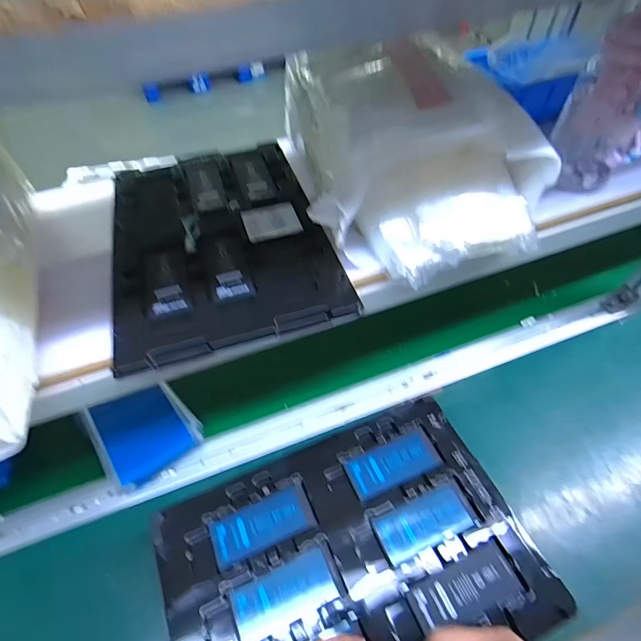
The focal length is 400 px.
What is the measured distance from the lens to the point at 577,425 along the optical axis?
0.564 m

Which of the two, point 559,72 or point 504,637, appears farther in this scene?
point 559,72

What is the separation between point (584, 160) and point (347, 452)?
413 millimetres

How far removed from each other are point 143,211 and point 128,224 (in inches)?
1.03

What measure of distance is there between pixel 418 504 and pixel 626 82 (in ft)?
1.505

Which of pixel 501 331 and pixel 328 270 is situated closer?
pixel 328 270

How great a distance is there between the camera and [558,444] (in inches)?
21.28

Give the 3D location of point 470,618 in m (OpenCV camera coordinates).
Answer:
(0.130, 0.259, 0.359)

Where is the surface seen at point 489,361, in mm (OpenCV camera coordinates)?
(254, 63, 619)

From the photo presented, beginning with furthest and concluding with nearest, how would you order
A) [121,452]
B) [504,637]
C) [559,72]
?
1. [559,72]
2. [121,452]
3. [504,637]

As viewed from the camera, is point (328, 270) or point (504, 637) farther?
point (328, 270)

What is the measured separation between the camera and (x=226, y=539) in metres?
0.393

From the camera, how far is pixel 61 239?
0.433m

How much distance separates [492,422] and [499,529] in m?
0.193

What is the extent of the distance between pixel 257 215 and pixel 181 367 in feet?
0.650

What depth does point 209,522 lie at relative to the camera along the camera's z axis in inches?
15.75

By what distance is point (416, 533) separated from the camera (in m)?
0.399

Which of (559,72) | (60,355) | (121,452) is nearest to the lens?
(60,355)

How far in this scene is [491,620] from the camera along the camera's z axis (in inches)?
14.08

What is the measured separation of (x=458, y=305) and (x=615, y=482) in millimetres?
299

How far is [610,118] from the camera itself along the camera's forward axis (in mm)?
414

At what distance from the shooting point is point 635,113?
39.8 cm

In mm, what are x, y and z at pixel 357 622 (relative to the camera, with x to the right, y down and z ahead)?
(31, 262, 354)
